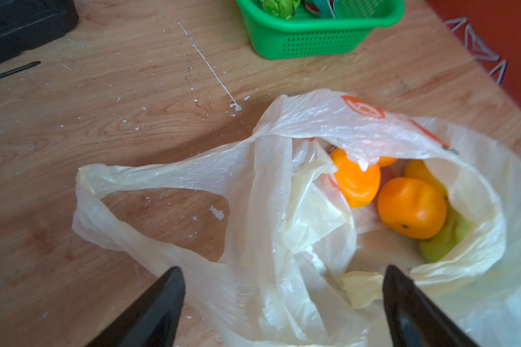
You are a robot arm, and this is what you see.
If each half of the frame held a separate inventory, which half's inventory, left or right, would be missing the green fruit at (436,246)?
Left
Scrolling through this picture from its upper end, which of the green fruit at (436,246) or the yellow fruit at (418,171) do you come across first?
The yellow fruit
